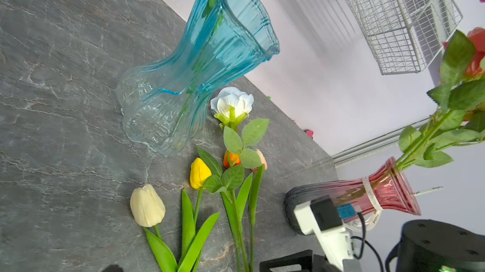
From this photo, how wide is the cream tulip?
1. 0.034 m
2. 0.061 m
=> 1
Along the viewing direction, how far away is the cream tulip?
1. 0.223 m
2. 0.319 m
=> 1
